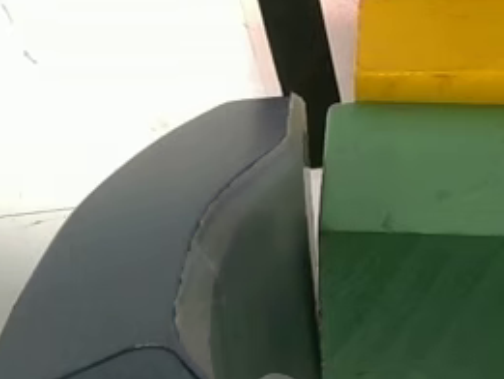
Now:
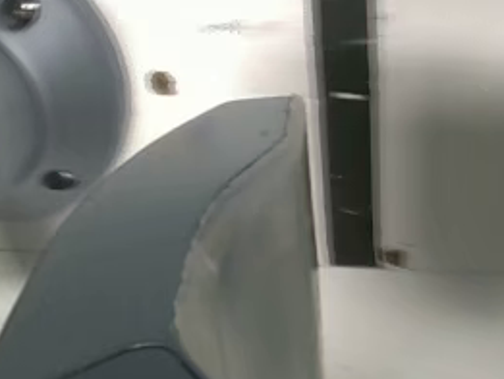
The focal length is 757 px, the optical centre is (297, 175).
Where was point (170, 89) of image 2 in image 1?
out of view
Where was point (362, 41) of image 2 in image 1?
out of view
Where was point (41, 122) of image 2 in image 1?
out of view
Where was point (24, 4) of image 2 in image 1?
out of view
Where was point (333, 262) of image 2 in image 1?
out of view
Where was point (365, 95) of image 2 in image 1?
out of view
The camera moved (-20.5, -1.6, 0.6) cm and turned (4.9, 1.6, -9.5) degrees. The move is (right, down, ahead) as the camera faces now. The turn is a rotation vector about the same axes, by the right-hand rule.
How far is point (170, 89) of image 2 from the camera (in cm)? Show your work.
Match in image 1: out of view, so can't triangulate
Depth ≈ 25.6 cm
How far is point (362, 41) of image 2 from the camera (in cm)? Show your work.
Match in image 1: out of view, so can't triangulate
Depth ≈ 23.7 cm
